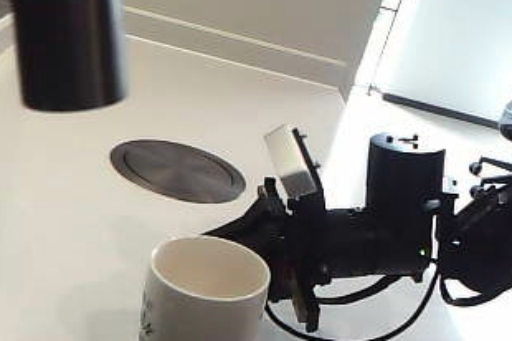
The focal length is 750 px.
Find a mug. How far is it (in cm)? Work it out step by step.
Pixel: (202, 316)
Edges: (140, 304), (254, 338)
Size in pixels = √((254 − 140)² + (338 − 304)²) = 119 px
Real size ≈ 8.3 cm
Distance = focal length × real size / size in pixels = 750 × 8.3 / 119 = 52.3 cm
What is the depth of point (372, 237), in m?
0.60
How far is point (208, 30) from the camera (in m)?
1.42
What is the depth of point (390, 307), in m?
0.73
